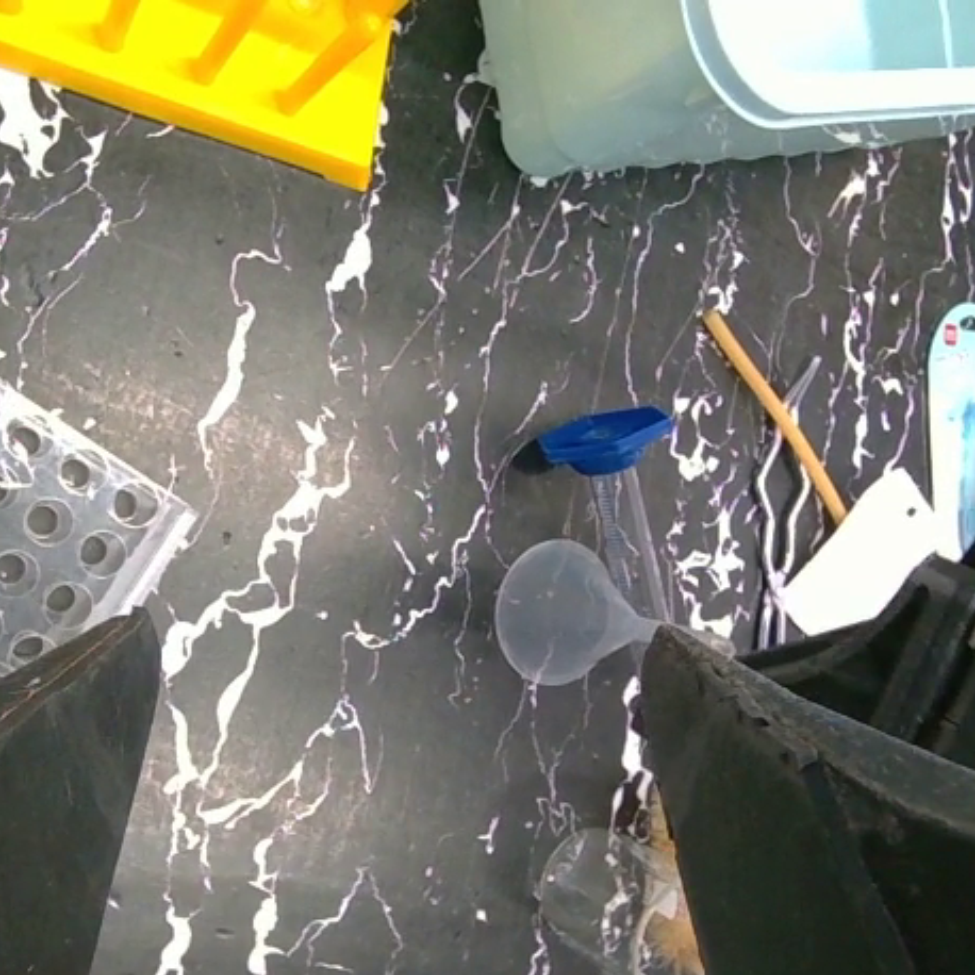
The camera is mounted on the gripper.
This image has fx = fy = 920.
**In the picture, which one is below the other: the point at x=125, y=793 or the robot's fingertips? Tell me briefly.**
The point at x=125, y=793 appears below the robot's fingertips in the picture.

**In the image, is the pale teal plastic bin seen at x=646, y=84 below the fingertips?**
No.

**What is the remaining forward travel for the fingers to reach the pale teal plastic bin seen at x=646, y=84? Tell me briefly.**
206 millimeters from the fingertips.

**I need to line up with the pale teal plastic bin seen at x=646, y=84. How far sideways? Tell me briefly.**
Something like 77 millimeters to the right.

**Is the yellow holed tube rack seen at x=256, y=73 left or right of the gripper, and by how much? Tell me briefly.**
Should be 52 millimeters to the left.

